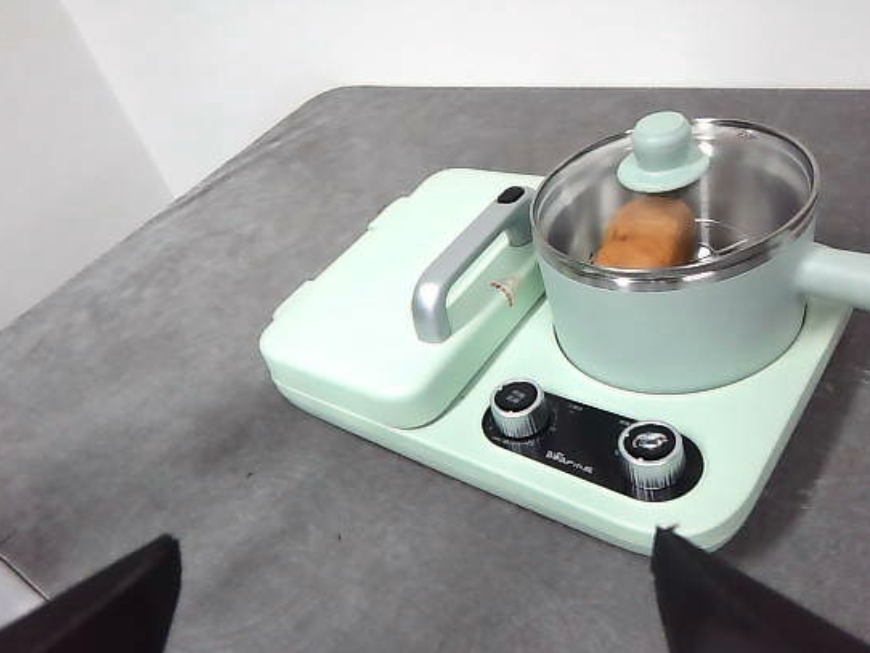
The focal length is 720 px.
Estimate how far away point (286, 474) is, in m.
0.56
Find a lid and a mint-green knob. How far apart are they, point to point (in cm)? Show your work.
Lid: at (747, 180), depth ≈ 42.6 cm
Mint-green knob: at (665, 161), depth ≈ 39.2 cm
Offset across the image ≈ 5.9 cm
Depth offset = 42.6 - 39.2 = 3.4 cm
Straight-line distance = sqrt(offset across the image^2 + depth offset^2) = sqrt(5.9^2 + 3.4^2) = 6.8 cm
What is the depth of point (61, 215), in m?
1.53
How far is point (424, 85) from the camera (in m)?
1.03
